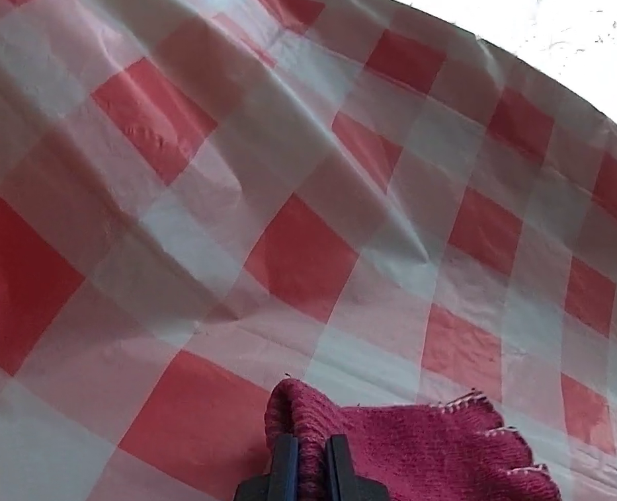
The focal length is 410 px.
1. Work out how far the surface at x=453, y=424 is from the camera's viewpoint. In meters, please.
0.163
2. Work out how far the surface at x=488, y=11 is from the camera's viewpoint. In meters, please.
0.361
3. Work out how far the surface at x=500, y=252 is from the camera's viewpoint. In meters, please.
0.288
